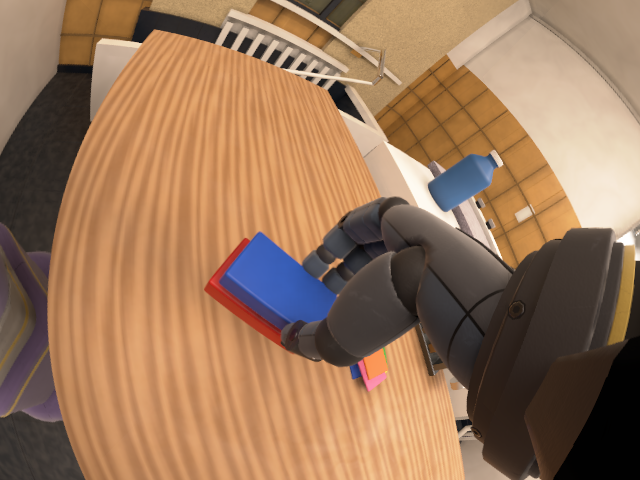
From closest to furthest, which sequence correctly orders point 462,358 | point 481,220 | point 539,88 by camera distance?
point 462,358, point 481,220, point 539,88

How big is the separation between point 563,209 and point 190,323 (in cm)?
223.8

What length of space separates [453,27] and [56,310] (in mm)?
2539

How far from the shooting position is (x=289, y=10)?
3.552 ft

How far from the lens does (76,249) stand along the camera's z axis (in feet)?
0.43

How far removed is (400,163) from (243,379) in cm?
55.4

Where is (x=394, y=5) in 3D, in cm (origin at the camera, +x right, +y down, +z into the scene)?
(53.0, -167.0, 107.7)

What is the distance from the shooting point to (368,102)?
1.99 metres

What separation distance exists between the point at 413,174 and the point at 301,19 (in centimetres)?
151.8

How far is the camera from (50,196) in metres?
0.57

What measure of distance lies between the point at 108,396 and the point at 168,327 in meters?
0.08

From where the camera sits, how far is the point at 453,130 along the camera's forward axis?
189.1 centimetres

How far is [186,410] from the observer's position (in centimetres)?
14.0

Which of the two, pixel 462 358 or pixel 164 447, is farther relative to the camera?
pixel 164 447

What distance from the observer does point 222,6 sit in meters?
0.88

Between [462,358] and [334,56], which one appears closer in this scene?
[462,358]

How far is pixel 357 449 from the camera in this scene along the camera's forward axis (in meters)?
0.20

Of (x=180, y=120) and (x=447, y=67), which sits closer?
(x=180, y=120)

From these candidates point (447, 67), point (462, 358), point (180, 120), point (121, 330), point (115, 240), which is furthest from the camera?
point (447, 67)

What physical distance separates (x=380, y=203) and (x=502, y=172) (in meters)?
2.16

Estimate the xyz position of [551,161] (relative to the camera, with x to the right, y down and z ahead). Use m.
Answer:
(1.845, -0.626, 1.215)

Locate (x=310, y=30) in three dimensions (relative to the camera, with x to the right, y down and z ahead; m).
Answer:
(-0.068, -1.500, 1.269)

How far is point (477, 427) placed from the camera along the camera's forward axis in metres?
0.03
